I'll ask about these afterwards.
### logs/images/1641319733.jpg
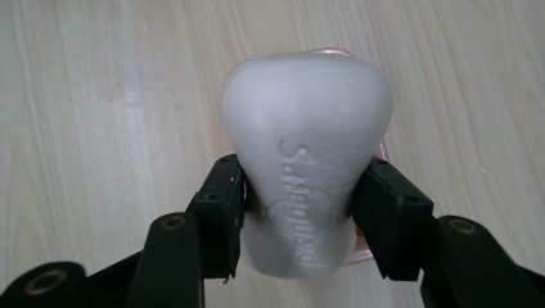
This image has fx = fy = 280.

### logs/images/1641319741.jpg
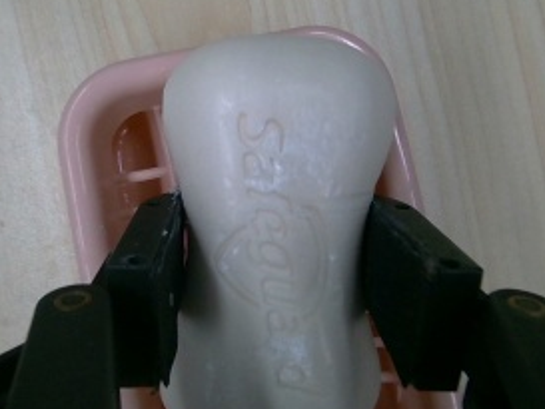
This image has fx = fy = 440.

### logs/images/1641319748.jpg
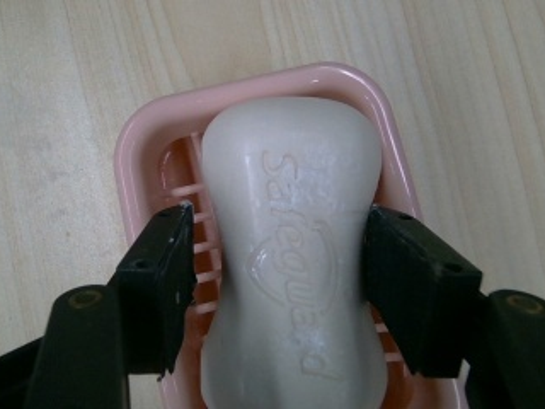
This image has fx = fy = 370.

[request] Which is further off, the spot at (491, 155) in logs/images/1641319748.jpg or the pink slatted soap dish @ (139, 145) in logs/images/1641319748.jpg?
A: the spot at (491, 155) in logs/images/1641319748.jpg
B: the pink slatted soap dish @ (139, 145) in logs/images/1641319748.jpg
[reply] A
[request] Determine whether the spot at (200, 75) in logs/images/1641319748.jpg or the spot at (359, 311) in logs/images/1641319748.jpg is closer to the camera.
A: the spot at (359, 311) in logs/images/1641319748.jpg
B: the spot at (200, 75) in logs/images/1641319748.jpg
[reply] A
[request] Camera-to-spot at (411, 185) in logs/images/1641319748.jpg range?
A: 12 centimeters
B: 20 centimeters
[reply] A
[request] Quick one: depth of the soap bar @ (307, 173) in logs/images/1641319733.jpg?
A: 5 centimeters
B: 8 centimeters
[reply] B
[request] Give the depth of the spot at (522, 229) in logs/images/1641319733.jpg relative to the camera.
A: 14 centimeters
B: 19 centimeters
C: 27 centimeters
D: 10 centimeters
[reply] B
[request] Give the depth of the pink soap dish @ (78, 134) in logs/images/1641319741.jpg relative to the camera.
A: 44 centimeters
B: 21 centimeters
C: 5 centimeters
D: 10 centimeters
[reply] D
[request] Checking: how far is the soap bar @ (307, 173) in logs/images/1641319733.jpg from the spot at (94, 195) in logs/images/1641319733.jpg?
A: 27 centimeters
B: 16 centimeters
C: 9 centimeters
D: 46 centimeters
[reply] B
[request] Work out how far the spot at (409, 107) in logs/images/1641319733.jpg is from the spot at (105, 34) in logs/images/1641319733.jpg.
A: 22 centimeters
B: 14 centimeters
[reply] A
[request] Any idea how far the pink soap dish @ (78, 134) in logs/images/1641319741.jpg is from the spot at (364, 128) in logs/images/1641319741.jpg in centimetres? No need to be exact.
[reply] 7 centimeters.
